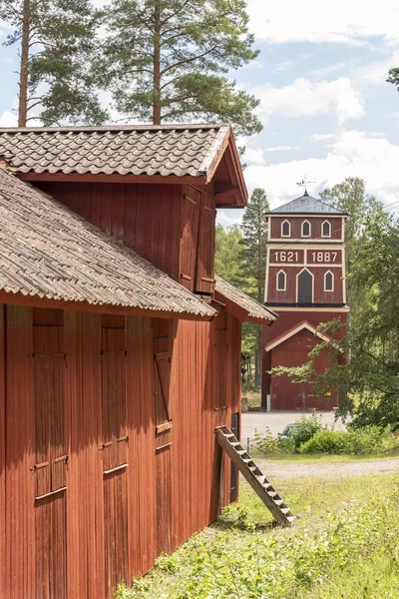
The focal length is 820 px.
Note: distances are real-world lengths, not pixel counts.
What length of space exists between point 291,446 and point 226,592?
25636 millimetres

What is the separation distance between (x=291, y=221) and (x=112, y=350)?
4302 centimetres

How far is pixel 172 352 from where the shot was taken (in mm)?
13070

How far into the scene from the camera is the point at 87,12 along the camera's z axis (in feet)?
94.6

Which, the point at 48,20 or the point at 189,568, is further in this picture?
the point at 48,20

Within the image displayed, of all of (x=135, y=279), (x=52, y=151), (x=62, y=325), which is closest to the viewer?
(x=62, y=325)

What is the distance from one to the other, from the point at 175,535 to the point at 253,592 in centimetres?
524

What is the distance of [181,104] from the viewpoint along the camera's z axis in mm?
29578

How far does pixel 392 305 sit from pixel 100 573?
17.9 m

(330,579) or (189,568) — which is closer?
(330,579)

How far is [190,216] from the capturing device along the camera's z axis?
1384cm

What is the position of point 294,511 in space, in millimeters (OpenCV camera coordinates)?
(2005, 4461, 17203)

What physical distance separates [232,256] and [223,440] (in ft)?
188

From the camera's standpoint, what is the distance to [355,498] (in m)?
16.8

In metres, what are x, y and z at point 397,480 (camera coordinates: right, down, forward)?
(4.10, 3.74, 16.91)

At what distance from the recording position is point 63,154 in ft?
46.1

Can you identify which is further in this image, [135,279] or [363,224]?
[363,224]

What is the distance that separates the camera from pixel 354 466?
84.4 ft

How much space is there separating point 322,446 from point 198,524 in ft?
61.9

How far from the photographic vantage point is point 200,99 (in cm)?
2920

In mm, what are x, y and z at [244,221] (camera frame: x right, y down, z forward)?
(3605, -6220, 64938)

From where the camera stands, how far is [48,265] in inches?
329

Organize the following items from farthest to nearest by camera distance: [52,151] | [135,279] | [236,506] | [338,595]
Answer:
1. [236,506]
2. [52,151]
3. [135,279]
4. [338,595]
